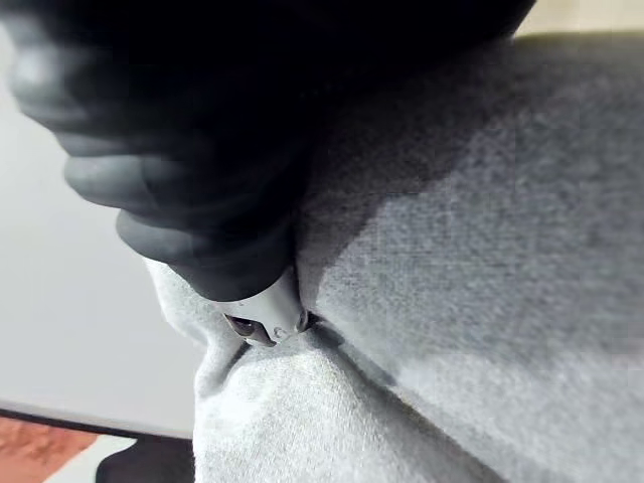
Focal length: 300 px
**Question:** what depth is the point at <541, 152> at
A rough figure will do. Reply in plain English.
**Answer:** From where the picture was taken, the point at <541, 152> is about 5 centimeters away.

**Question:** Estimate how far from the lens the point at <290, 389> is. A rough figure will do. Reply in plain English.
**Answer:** From where the picture was taken, the point at <290, 389> is about 9 centimeters away.

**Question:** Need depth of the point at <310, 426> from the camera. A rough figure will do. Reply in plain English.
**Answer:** The distance between the camera and the point at <310, 426> comes out to 9 centimeters.

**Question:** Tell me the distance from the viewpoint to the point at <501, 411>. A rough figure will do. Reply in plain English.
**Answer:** The estimated depth of the point at <501, 411> from the camera is 7 centimeters.

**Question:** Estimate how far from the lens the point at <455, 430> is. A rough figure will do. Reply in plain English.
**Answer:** Looking through the camera, the point at <455, 430> is about 7 centimeters away.

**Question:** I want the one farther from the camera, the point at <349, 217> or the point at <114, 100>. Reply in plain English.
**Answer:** Looking at the point at <349, 217> and the point at <114, 100>, the one further back is the point at <349, 217>.

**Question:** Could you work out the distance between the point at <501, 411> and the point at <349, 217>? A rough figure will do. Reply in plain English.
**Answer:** The point at <501, 411> and the point at <349, 217> are 5 centimeters apart.

